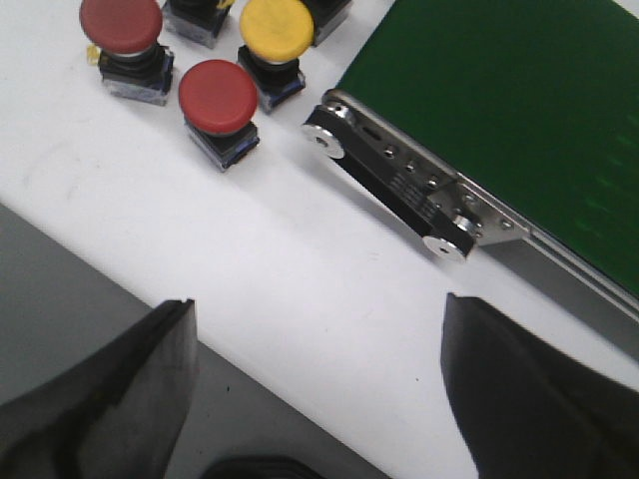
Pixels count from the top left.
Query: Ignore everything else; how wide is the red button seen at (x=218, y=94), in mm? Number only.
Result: 38
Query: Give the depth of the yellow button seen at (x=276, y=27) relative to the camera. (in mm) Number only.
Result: 257
